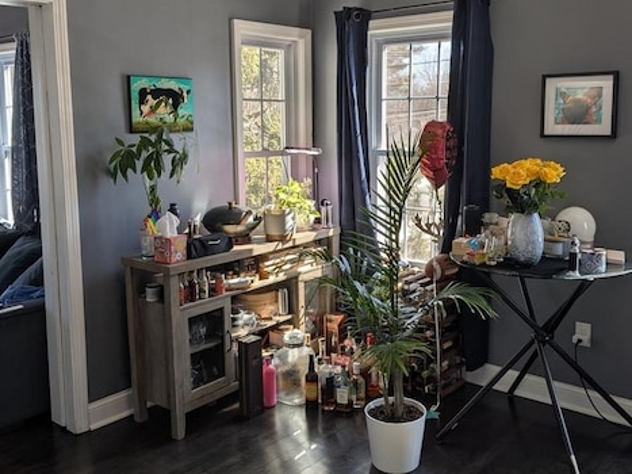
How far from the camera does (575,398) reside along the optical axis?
3.74 meters

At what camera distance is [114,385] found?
3.82m

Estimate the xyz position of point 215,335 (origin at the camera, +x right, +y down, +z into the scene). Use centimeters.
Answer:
(-53, 52, 381)

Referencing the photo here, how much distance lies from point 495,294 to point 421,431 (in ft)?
2.53

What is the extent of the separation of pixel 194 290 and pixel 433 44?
1.97 m

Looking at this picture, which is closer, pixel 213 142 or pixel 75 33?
pixel 75 33

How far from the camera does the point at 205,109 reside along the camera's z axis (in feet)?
13.4

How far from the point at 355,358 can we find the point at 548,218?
1.20 m

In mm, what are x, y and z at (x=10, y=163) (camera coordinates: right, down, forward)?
(-2368, -573, 5642)

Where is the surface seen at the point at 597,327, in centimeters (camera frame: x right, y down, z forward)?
(145, 46, 363)

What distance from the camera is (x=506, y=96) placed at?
3.79 m

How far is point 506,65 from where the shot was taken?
377 cm

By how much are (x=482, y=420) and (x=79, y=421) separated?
2.04 m

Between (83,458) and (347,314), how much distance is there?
5.68 feet

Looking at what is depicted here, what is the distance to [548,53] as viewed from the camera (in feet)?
11.9

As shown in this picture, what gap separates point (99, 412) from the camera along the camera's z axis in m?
3.74

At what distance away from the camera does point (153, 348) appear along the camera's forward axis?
3.67m

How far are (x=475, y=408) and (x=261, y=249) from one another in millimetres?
1434

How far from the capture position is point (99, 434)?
365 cm
